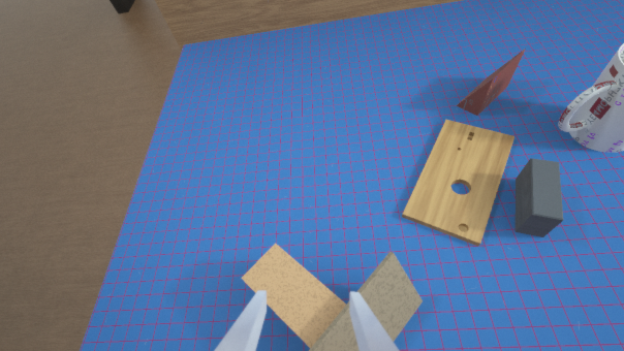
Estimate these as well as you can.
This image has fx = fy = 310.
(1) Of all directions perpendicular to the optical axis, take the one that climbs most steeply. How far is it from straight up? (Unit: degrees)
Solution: 53 degrees
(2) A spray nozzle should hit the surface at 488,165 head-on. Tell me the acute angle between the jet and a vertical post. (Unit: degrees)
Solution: 0 degrees
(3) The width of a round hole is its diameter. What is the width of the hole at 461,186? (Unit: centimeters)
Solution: 2.3 cm
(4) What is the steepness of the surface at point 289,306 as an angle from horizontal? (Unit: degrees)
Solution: 0 degrees
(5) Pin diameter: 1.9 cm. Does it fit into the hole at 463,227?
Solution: No
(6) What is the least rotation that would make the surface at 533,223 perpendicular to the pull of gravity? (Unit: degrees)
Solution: 90 degrees
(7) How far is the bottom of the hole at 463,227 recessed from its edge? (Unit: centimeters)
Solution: 0.5 cm
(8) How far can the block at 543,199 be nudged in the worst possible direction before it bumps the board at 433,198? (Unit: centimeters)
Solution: 1.6 cm
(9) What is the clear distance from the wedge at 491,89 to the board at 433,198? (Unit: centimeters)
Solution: 3.0 cm
